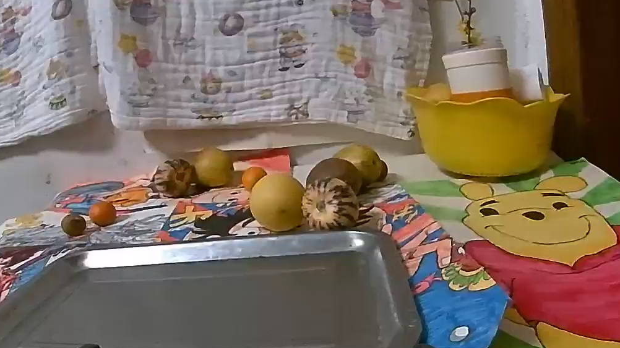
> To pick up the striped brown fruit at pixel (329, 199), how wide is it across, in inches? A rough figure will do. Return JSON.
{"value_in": 2}
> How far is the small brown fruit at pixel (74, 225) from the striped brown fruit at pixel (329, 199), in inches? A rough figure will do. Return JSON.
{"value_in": 12}
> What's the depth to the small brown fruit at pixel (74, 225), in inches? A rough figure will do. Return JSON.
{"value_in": 20}
